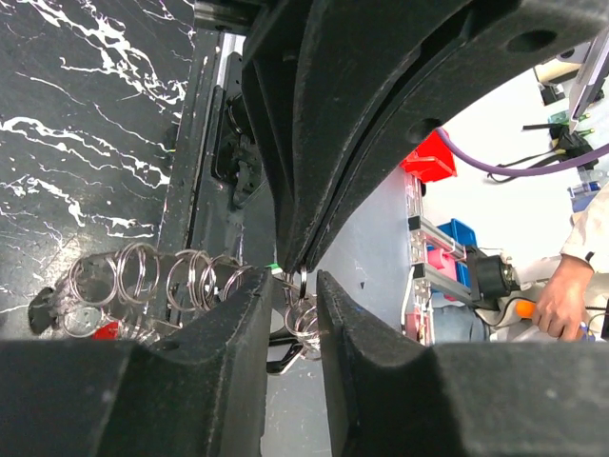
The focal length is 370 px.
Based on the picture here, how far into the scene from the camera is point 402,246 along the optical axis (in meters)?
0.759

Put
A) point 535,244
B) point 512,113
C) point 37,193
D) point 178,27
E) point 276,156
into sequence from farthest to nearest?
point 512,113, point 535,244, point 178,27, point 37,193, point 276,156

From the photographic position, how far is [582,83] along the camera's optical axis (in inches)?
23.61

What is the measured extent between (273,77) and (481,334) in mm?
1013

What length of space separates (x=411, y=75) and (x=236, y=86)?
46.4cm

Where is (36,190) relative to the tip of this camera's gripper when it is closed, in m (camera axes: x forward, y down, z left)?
(0.149, -0.051, 0.209)

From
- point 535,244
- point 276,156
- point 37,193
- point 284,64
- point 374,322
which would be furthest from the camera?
point 535,244

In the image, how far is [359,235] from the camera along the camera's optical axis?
645 millimetres

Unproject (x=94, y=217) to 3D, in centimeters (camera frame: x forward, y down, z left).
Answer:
(32.7, -1.2, 17.9)

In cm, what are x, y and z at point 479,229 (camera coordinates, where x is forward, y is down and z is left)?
(227.0, -1.0, -111.2)

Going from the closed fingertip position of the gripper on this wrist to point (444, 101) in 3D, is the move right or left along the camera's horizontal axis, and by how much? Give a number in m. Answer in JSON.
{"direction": "right", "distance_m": 0.036}

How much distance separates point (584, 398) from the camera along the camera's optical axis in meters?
0.031

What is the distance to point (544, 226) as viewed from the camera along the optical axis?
6.925 ft

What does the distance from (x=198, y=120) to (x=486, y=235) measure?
2197 millimetres

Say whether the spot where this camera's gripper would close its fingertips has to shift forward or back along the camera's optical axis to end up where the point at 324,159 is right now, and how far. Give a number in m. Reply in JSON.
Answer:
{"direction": "back", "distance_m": 0.048}

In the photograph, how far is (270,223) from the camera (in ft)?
1.609

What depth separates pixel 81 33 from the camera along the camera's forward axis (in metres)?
0.358

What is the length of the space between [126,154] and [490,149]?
2517 millimetres

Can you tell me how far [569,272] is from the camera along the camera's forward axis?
758 millimetres

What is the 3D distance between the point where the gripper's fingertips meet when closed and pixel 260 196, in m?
0.346

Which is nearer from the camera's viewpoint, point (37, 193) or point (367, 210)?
point (37, 193)

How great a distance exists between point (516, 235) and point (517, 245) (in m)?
0.062

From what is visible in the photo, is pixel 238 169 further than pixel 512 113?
No

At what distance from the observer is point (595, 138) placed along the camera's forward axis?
2.298 meters

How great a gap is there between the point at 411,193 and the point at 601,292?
43.3 centimetres

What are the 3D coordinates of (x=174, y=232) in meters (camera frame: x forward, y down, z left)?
(0.384, 0.001, 0.127)

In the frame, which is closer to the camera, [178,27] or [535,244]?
[178,27]
